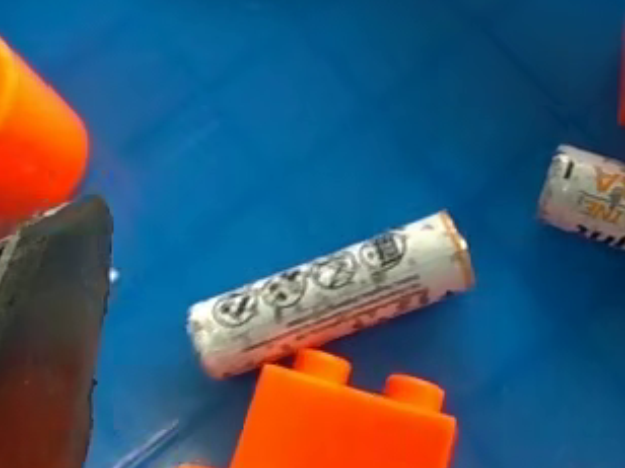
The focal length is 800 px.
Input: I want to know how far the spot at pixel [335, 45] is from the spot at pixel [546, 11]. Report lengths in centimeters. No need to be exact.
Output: roughly 4 cm
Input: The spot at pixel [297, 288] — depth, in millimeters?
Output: 134 mm.
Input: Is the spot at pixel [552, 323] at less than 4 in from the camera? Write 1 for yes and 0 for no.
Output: 0
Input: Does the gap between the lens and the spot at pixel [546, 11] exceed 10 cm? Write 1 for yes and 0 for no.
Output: 1
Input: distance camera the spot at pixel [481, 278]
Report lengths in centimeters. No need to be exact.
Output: The camera is 14 cm from the spot at pixel [481, 278].
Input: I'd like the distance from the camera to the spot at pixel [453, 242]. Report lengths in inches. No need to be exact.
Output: The depth is 5 in.
